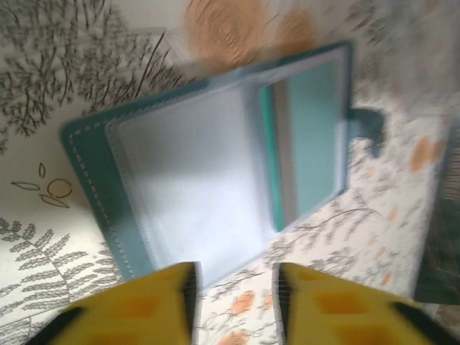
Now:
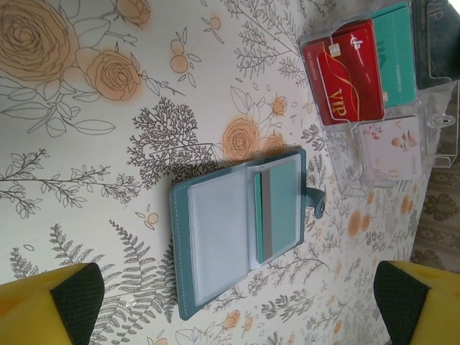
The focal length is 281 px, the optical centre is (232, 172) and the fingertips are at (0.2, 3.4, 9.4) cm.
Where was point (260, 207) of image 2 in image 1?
[274, 145]
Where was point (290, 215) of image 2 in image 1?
[327, 154]
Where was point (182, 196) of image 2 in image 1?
[92, 143]
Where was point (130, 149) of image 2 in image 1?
out of view
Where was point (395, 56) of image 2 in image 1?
out of view
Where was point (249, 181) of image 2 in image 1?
[251, 102]
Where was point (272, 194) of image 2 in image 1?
[294, 123]
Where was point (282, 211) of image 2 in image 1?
[315, 149]
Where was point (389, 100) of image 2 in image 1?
out of view
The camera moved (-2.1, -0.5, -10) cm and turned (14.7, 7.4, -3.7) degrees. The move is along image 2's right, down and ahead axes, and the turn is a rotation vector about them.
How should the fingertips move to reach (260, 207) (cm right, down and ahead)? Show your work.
Same point in image 1: (274, 145)
Lens distortion: small
Without the rotation = (274, 145) rotated by (-14.7, -7.4, 3.7) degrees = (237, 219)
Parallax in x = 237 - 260 = -23 px
Pixels from centre = 237 - 232 = 5 px
Depth = (focal length * move right - pixels from centre * move ahead) / parallax = (281 * (-2.1) - 5 * (-10)) / (-23) = (-590.1 - (-50)) / (-23) = -540.1 / (-23) = 23.5 cm
Right of the camera = (x - centre x) * depth / focal length = (260 - 232) * 23.5 / 281 = 2.3 cm
Down from the camera = (y - centre y) * depth / focal length = (207 - 172) * 23.5 / 281 = 2.9 cm
Offset = (right, down, depth) - fingertips = (2.3, 2.9, 23.5) - (0.2, 3.4, 9.4) = (2.1, -0.5, 14.1) cm
Between the fingers? no
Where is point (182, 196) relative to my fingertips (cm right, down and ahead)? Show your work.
Same point in image 1: (92, 143)
Lens distortion: small
Without the rotation = (92, 143) rotated by (-14.7, -7.4, 3.7) degrees = (43, 205)
Parallax in x = 43 - 182 = -139 px
Pixels from centre = 43 - 232 = -189 px
Depth = (focal length * move right - pixels from centre * move ahead) / parallax = (281 * (-2.1) - (-189) * (-10)) / (-139) = (-590.1 - 1890) / (-139) = -2480.1 / (-139) = 17.8 cm
Right of the camera = (x - centre x) * depth / focal length = (182 - 232) * 17.8 / 281 = -3.2 cm
Down from the camera = (y - centre y) * depth / focal length = (196 - 172) * 17.8 / 281 = 1.5 cm
Offset = (right, down, depth) - fingertips = (-3.2, 1.5, 17.8) - (0.2, 3.4, 9.4) = (-3.4, -1.9, 8.4) cm
Between the fingers? no
